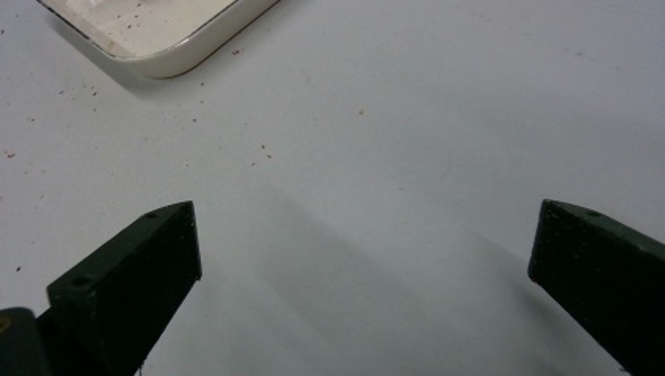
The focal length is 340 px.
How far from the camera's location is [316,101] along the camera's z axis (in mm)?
152

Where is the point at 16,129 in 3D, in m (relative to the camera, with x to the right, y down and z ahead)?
(-0.160, -0.030, 0.172)

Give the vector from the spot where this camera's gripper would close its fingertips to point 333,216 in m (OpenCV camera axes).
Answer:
(-0.008, 0.002, 0.011)

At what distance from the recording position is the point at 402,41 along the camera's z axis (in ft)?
0.533

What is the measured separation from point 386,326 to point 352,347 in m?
0.012

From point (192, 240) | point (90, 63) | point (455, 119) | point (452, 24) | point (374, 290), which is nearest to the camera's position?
point (192, 240)

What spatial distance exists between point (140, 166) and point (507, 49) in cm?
17.1

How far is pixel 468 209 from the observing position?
0.118 m

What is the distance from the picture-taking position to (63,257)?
0.132 m

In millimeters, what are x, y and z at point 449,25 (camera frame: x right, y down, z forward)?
(57, -79, 163)

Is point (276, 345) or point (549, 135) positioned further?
point (549, 135)

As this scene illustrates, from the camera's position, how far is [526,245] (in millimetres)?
109

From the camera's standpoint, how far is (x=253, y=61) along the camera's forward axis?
0.561 feet

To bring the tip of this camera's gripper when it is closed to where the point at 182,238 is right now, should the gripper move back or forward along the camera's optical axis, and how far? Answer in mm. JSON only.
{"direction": "back", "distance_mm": 28}

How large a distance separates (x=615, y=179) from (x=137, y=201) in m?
0.179

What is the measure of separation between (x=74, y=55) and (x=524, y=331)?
0.257m

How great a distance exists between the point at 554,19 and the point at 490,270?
0.126 m

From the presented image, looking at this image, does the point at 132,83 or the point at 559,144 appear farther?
the point at 132,83

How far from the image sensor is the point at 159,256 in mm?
74

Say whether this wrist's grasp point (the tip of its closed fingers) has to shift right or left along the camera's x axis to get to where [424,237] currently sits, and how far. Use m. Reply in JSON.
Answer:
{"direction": "right", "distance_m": 0.023}

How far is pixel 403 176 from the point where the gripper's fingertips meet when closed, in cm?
2.7

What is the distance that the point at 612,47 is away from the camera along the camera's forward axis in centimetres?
14.3

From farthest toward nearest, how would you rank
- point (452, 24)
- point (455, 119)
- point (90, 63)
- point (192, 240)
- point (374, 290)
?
point (90, 63) > point (452, 24) > point (455, 119) > point (374, 290) > point (192, 240)

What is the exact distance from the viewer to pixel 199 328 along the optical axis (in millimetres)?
111

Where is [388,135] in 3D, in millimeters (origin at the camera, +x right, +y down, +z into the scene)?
(23, -22, 138)

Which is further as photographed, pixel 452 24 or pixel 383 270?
pixel 452 24

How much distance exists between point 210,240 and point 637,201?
5.78 inches
